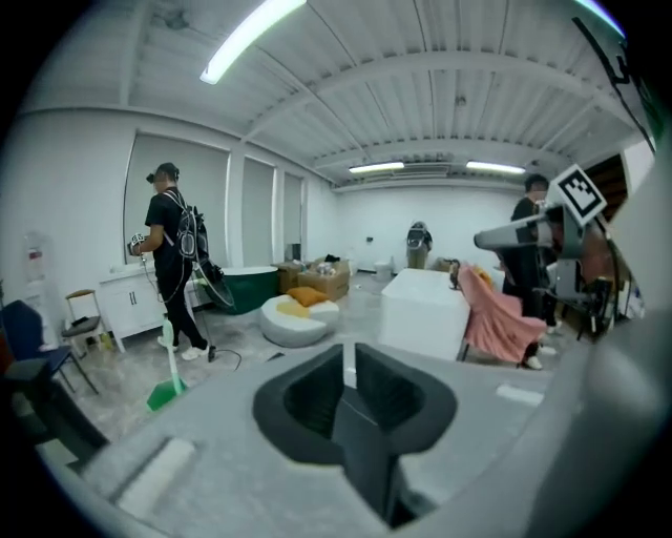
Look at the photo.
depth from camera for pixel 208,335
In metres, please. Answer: Around 1.338 metres
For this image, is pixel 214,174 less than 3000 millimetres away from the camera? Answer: Yes
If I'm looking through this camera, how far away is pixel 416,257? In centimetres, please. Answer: Around 301.4 centimetres
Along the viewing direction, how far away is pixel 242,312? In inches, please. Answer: Around 75.5 inches
